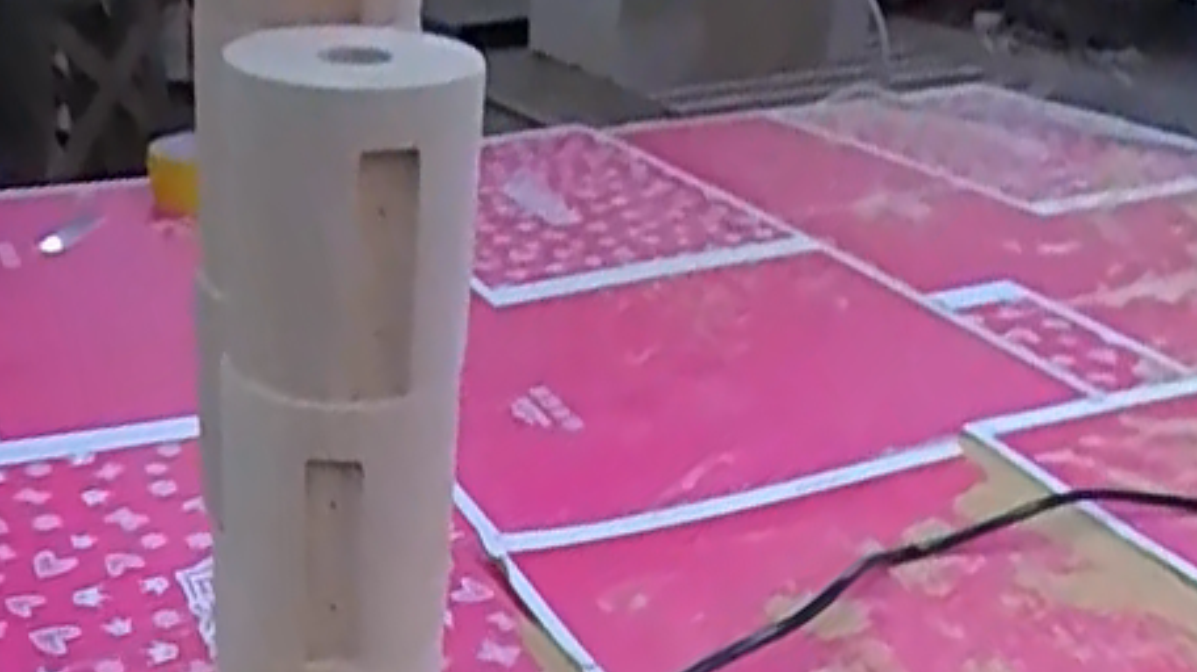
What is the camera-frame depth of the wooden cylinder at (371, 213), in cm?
47.7
